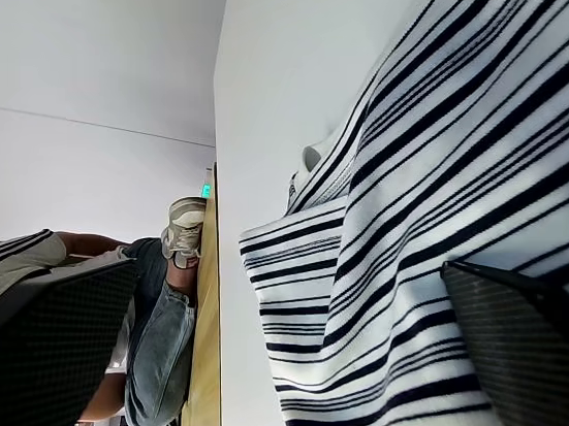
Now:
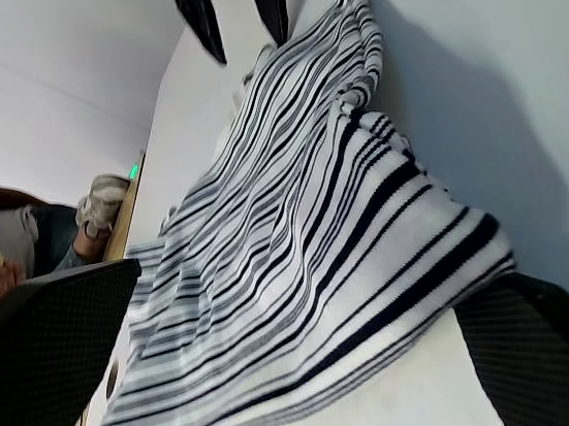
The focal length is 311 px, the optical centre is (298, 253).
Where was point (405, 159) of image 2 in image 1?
moved
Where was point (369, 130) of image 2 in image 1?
moved
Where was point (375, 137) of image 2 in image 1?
moved
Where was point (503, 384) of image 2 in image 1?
on the gripper
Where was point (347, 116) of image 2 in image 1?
moved
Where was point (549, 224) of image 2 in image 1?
out of view
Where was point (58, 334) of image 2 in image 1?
on the gripper
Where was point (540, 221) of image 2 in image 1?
out of view
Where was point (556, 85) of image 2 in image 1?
out of view
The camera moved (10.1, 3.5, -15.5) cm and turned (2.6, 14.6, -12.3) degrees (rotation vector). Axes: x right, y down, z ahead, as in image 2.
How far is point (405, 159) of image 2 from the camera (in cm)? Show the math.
Same point in image 1: it moved, so can't triangulate
Estimated depth ≈ 8.7 cm
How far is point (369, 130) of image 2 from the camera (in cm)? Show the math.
Same point in image 1: it moved, so can't triangulate
Estimated depth ≈ 9.6 cm
